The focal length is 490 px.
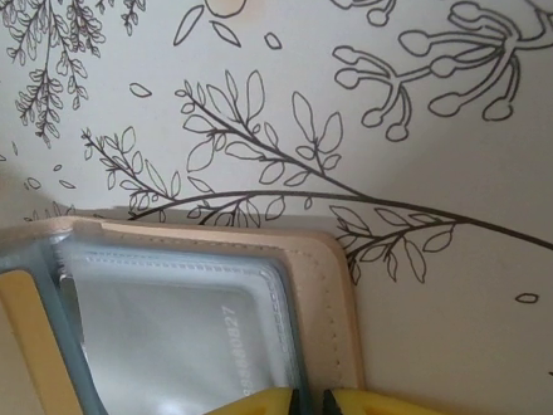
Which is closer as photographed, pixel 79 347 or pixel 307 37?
pixel 307 37

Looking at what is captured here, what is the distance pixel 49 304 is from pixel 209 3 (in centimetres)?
8.0

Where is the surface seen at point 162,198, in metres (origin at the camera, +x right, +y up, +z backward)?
(-0.023, 0.002, -0.102)

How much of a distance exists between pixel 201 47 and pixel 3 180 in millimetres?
82

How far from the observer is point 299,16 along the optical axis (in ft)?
0.24

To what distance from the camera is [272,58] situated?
0.08 m

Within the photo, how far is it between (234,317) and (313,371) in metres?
0.02

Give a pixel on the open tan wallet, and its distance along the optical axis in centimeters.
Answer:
[196, 322], 9.8 centimeters

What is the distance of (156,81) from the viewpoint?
93 millimetres

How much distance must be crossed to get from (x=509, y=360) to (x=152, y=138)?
7.5 centimetres

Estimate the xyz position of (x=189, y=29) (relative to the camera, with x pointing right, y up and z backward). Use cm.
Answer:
(-1.5, 3.0, -8.5)

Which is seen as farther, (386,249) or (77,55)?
(77,55)

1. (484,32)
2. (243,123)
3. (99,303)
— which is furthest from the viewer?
(99,303)

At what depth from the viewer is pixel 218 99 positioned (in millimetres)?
86

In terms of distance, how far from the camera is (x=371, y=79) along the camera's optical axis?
0.227 feet

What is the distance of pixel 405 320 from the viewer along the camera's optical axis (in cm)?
7.8

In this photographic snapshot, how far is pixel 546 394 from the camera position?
0.224 feet

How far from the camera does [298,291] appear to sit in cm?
8.4
